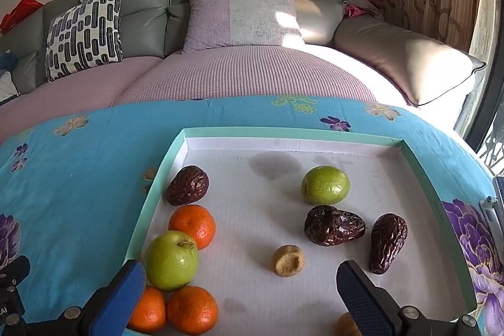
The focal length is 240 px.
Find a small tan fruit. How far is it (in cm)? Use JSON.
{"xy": [347, 329], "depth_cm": 13.7}
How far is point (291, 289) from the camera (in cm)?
17.5
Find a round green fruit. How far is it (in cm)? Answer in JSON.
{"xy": [325, 185], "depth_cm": 20.8}
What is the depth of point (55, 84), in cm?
65.5
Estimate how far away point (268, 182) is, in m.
0.255
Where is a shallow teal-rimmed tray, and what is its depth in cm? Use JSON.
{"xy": [291, 132], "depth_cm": 27.7}
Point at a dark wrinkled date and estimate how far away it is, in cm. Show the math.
Location: (187, 185)
Edges: (174, 205), (202, 170)
Size in pixels = √((202 − 174)² + (205 − 170)²) = 45 px
Physical size ≈ 4.4 cm
Distance = focal length × physical size / size in pixels = 240 × 4.4 / 45 = 23.5 cm
